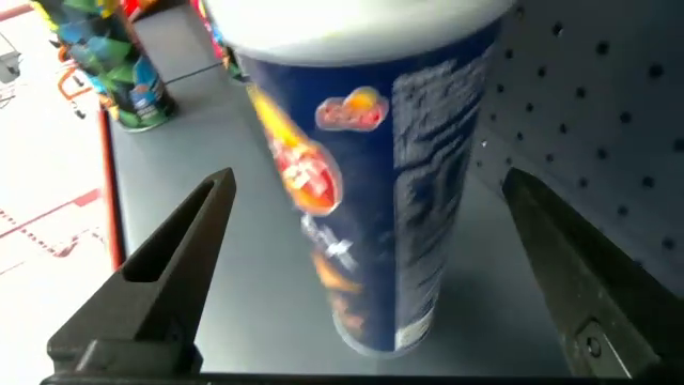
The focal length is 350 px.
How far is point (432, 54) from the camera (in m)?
0.066
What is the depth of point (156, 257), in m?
0.085
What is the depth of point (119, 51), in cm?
32.5
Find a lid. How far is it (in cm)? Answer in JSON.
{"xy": [314, 32], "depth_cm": 6.2}
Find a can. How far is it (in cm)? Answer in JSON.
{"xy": [89, 22], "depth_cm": 29.8}
